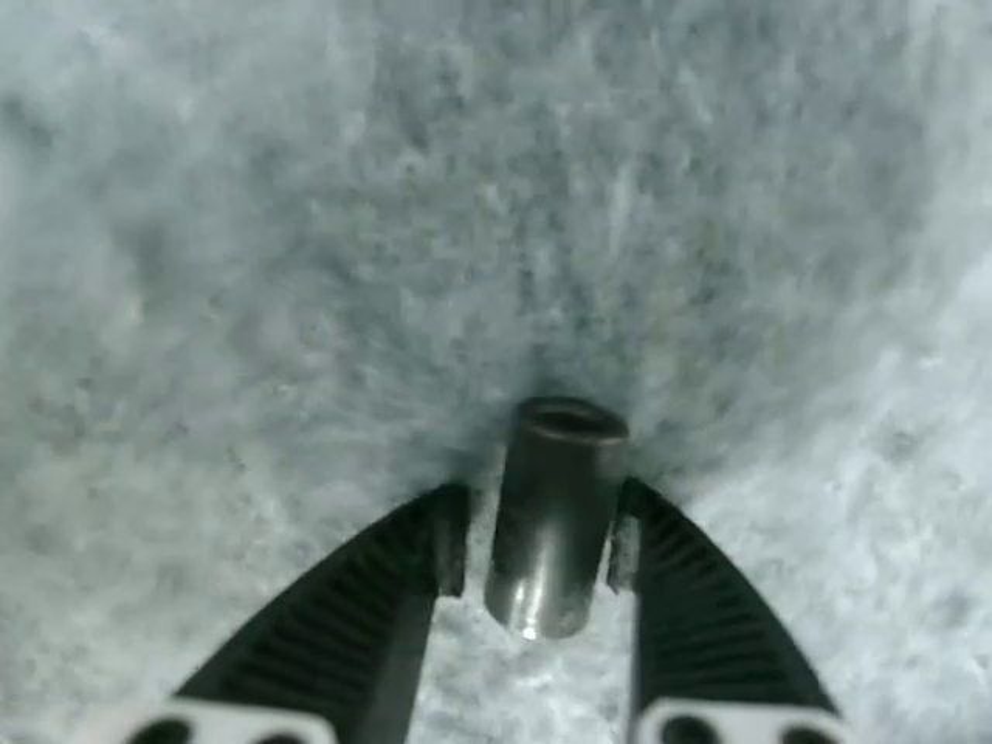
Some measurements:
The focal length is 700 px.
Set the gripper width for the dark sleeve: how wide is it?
1.7 cm
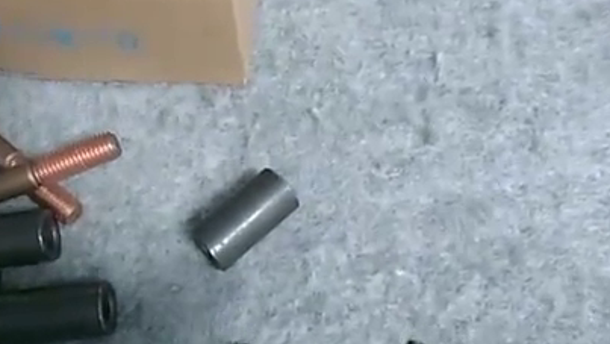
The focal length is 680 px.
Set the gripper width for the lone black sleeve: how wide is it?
1.7 cm
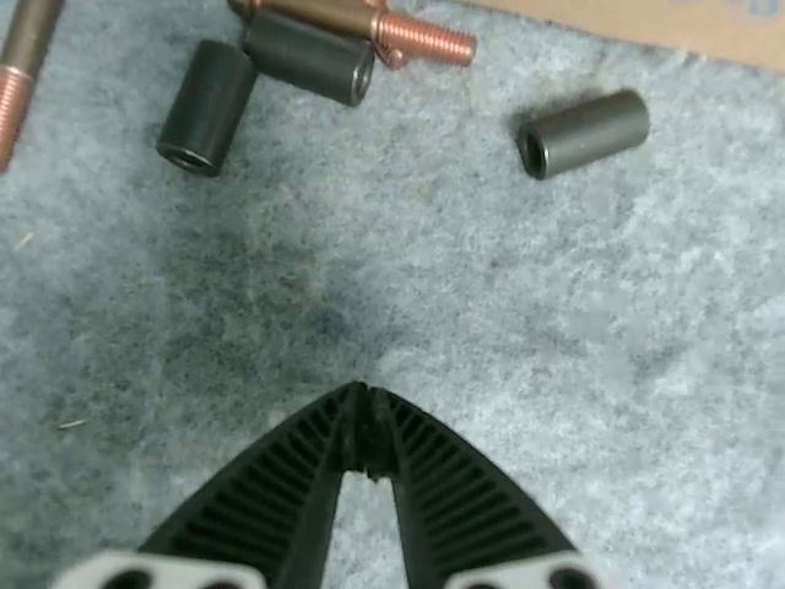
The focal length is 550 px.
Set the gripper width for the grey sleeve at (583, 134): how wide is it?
1.8 cm
